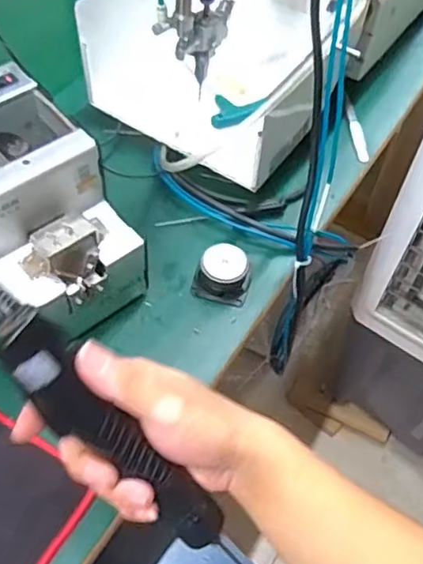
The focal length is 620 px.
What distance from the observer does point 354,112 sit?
2.368 feet

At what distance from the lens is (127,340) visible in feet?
1.782

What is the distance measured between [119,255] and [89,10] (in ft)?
0.847

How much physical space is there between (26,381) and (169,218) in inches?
12.27

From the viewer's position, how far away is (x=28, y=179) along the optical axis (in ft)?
1.487

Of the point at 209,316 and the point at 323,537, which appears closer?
the point at 323,537

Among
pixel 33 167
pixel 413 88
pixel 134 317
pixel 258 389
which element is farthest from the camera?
pixel 258 389

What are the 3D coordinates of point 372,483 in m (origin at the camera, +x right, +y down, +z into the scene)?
(0.301, 0.375, 1.147)

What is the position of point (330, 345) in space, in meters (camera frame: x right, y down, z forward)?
(0.263, 0.141, 1.363)

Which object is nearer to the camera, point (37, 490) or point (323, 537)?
point (323, 537)

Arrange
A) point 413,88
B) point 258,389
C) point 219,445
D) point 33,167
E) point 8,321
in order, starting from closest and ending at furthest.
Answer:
point 8,321 → point 219,445 → point 33,167 → point 413,88 → point 258,389

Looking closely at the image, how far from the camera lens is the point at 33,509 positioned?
0.454 m

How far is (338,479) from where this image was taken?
0.399 m

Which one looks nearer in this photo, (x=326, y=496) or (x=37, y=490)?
(x=326, y=496)

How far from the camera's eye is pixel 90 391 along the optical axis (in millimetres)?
353

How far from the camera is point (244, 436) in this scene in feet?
1.263

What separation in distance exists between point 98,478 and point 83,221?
0.206 meters

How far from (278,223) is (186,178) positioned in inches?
4.08

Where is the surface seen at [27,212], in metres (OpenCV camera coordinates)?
(-0.140, -0.053, 0.470)

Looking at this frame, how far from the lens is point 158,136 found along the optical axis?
0.648 meters

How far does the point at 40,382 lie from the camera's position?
34.8cm

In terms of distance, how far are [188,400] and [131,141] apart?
375 millimetres

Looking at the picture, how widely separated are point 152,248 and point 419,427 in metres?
0.735
